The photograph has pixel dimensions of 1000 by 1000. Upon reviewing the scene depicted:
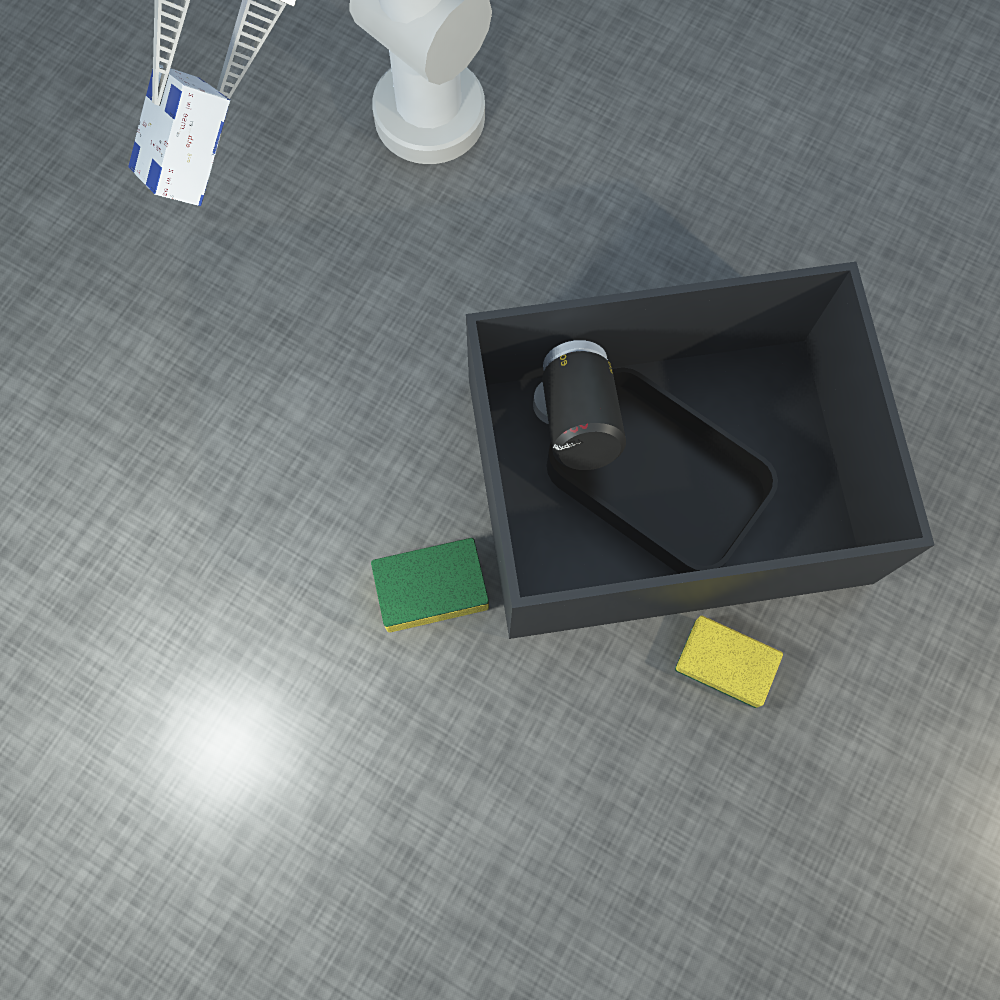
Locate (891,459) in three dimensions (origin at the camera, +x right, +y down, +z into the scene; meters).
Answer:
(0.383, -0.040, 1.066)

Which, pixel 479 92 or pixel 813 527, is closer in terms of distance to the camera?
pixel 813 527

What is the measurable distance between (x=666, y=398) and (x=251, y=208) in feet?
1.800

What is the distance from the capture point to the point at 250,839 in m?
1.100

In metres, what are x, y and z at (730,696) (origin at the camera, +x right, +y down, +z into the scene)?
(0.242, 0.206, 1.142)

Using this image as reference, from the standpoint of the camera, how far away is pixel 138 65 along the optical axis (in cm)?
136.5

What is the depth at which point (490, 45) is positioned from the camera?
1.378 meters

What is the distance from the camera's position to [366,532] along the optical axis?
1193mm

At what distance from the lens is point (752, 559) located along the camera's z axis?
3.887ft

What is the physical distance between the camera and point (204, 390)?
4.067 ft

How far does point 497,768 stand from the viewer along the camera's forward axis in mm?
1122

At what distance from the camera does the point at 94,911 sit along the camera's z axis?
1.079m

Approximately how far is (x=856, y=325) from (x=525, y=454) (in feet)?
1.226

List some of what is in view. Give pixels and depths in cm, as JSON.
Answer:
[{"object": "box", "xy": [179, 137], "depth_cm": 95.4}, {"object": "jar", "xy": [582, 406], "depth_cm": 107.0}]

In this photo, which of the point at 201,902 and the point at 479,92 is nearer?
the point at 201,902

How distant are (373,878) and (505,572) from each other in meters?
0.343

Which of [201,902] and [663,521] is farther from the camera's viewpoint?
[663,521]

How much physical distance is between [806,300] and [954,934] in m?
0.659
